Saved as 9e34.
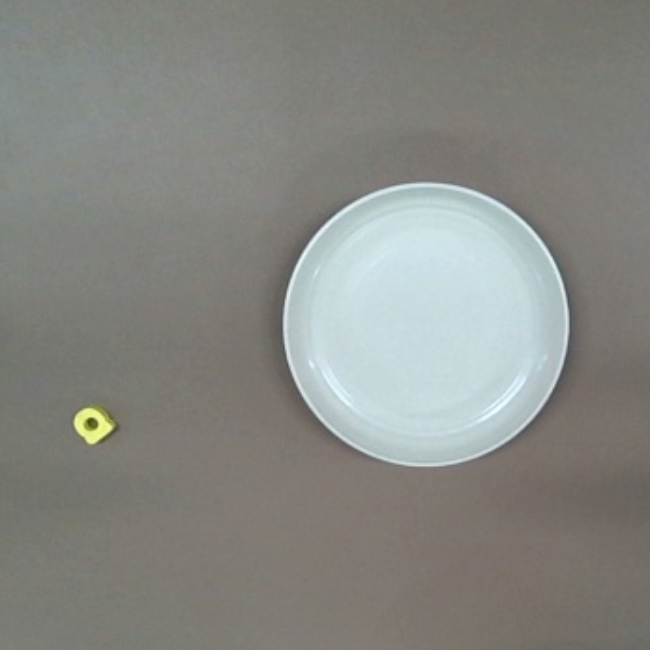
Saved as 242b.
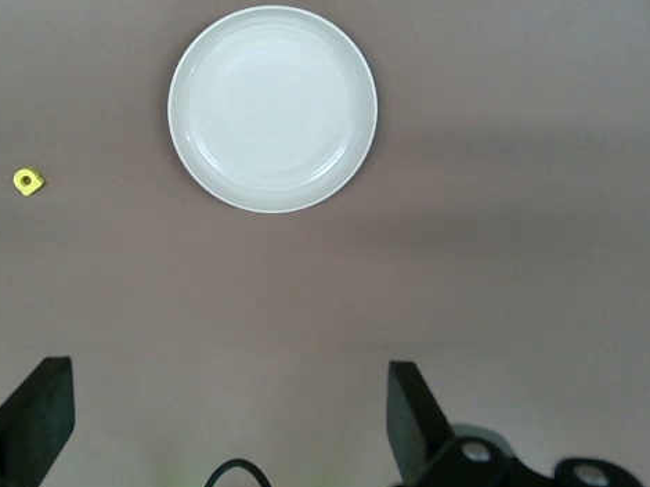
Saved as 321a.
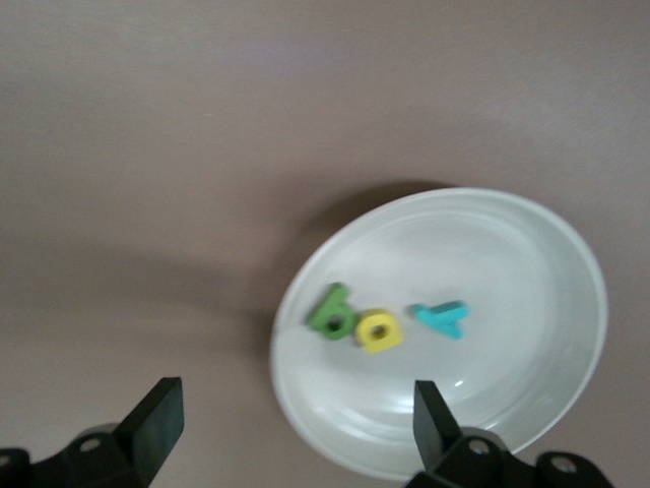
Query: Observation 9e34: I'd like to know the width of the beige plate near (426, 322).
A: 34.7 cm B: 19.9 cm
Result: B: 19.9 cm
